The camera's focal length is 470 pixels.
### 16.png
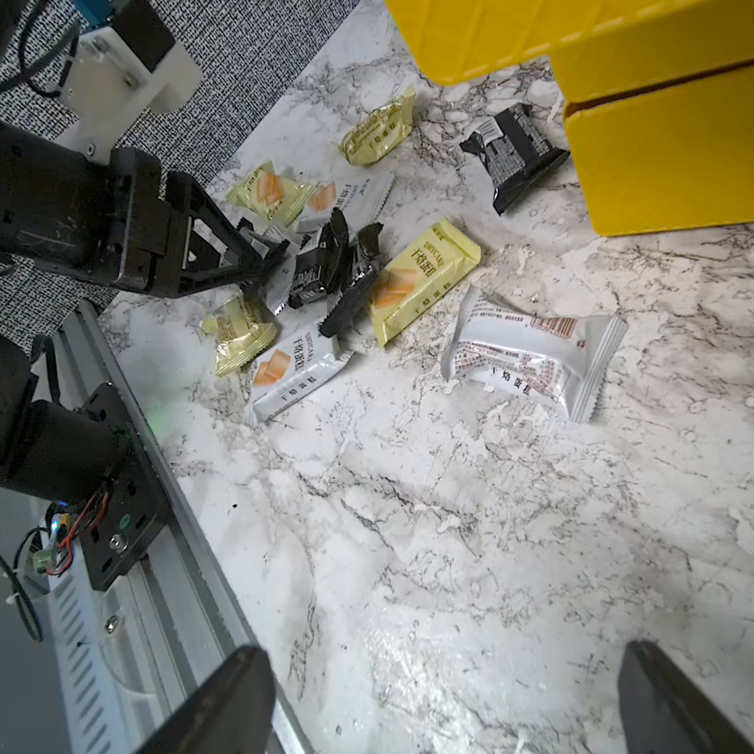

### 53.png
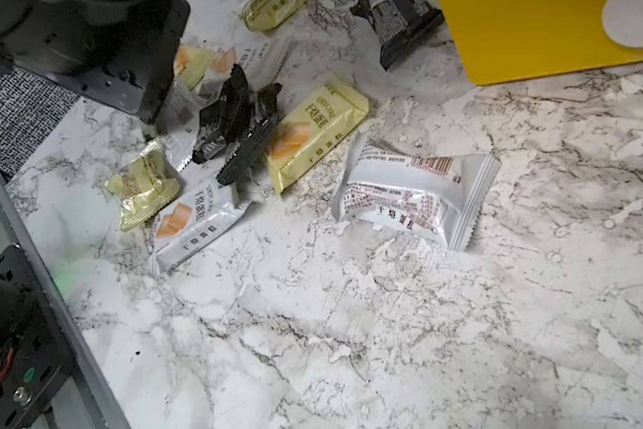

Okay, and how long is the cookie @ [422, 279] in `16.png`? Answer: Maybe 7.9 cm.
